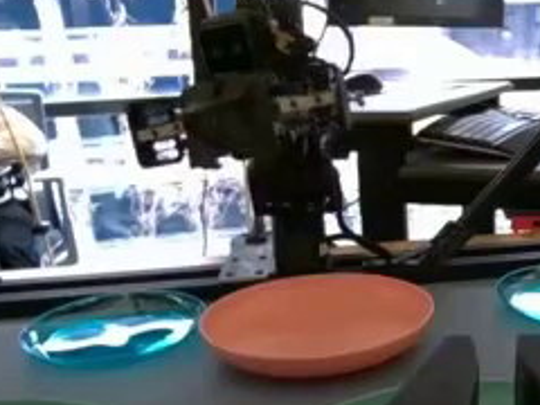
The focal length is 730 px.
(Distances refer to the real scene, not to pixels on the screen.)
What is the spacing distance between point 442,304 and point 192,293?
0.834 feet

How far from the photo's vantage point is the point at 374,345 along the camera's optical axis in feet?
1.802

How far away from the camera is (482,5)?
1.366 m

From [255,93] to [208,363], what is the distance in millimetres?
223

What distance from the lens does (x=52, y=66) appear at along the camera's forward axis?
325.4 centimetres

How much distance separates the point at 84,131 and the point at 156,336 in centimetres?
275.6

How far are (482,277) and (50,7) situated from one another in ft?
9.224

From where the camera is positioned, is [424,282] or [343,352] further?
[424,282]

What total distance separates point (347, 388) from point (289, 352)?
0.285 feet

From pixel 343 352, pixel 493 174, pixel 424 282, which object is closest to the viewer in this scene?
pixel 343 352

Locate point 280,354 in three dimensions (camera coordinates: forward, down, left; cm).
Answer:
(61.0, 12.6, -1.0)

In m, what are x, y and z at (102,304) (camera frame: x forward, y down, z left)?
(0.739, 0.099, 0.155)

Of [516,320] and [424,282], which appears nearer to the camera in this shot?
[516,320]

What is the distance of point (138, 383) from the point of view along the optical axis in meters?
0.592

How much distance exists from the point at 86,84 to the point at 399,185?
7.896ft

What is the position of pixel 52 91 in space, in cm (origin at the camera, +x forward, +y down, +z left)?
(327.4, -45.4, 86.7)

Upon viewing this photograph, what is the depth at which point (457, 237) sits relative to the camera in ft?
2.472

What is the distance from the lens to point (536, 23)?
3367mm

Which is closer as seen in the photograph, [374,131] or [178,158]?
[178,158]

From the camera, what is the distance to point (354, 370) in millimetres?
554

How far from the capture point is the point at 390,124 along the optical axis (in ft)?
3.590

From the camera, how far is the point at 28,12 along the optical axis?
3205 mm

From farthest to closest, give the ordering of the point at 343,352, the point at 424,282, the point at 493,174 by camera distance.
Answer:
the point at 493,174 → the point at 424,282 → the point at 343,352
